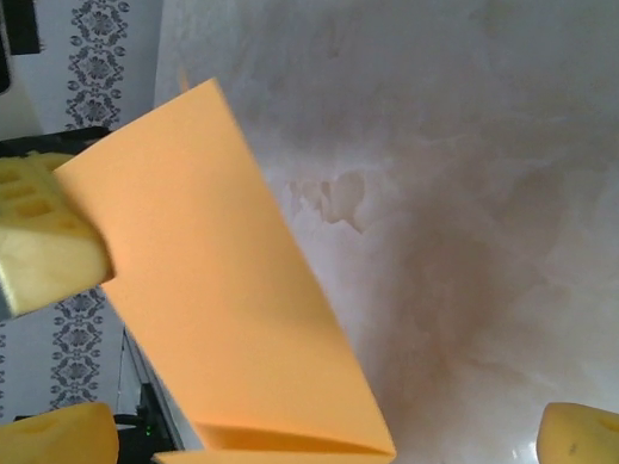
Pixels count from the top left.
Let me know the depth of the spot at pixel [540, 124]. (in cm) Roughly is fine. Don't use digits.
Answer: fourteen centimetres
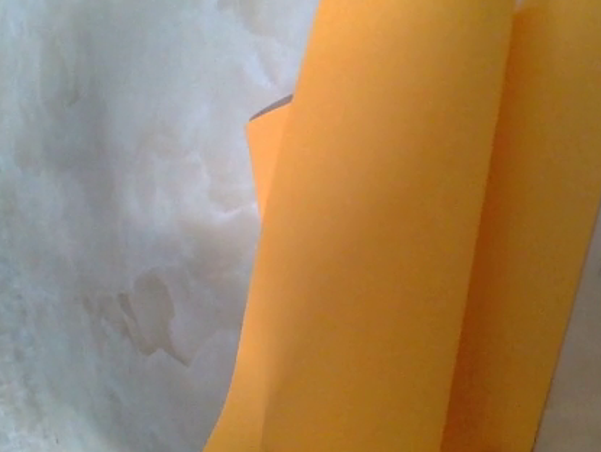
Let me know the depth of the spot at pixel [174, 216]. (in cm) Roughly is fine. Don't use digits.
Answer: sixteen centimetres
